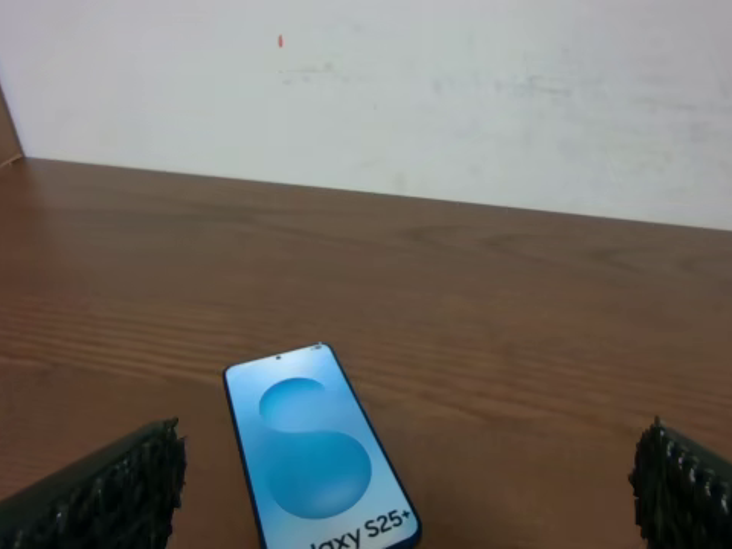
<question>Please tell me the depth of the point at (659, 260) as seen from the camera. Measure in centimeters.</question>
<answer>49.5 cm</answer>
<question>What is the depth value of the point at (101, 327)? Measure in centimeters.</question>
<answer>39.0 cm</answer>
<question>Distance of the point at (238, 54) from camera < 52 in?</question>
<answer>yes</answer>
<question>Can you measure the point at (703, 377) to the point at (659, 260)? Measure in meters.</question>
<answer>0.186 m</answer>
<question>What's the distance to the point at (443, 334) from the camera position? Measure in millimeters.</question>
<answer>386 mm</answer>
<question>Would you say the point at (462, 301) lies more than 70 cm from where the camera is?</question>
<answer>no</answer>
